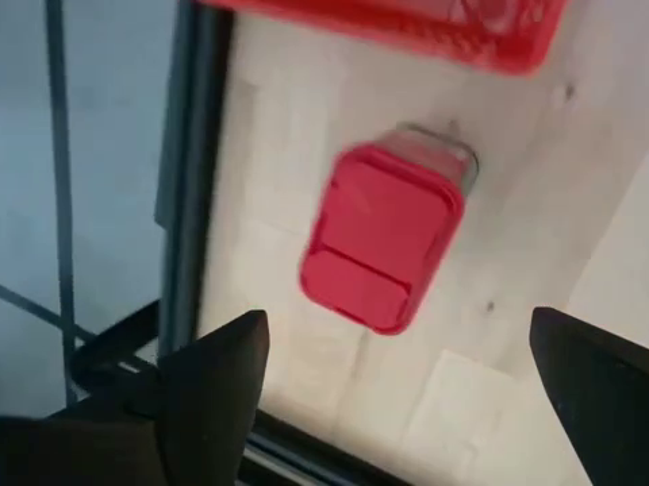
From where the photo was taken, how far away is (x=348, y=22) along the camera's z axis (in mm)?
159

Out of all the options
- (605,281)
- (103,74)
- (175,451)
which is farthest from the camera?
(103,74)

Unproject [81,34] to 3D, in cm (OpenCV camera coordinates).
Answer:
(-70.4, -60.8, 132.5)

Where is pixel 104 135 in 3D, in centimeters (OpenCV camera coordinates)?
(-68.7, -33.7, 142.4)

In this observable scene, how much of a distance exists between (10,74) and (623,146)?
181.6cm

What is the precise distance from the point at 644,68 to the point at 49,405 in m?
2.551

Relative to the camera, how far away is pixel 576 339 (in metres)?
0.083

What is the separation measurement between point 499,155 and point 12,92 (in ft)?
5.851

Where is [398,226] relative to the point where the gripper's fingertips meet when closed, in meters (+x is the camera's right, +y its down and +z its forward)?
(0.007, -0.026, 0.037)

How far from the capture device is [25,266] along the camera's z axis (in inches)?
71.76

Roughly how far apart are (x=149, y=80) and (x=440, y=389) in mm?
1298

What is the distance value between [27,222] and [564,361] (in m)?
2.005

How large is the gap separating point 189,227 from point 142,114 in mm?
1217

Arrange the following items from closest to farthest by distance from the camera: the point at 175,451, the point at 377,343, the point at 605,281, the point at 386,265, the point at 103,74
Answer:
the point at 175,451, the point at 386,265, the point at 605,281, the point at 377,343, the point at 103,74

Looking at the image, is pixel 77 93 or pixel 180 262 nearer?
pixel 180 262

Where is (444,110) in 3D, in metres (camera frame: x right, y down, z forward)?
(0.057, -0.063, 0.205)

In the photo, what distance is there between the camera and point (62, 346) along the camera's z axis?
1912mm

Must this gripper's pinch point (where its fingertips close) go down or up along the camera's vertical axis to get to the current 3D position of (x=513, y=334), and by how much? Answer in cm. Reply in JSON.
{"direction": "down", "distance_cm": 2.9}

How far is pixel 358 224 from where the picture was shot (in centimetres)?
15.1

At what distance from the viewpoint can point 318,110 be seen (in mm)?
231

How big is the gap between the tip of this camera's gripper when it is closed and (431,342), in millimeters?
152

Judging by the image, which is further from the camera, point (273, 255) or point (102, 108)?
point (102, 108)

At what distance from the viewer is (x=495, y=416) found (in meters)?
0.249

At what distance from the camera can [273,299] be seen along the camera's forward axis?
283mm

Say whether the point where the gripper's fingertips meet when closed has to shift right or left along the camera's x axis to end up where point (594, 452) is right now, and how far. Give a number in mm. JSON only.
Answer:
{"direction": "right", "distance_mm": 33}

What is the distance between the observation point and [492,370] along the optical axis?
240mm

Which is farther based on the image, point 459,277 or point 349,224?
point 459,277
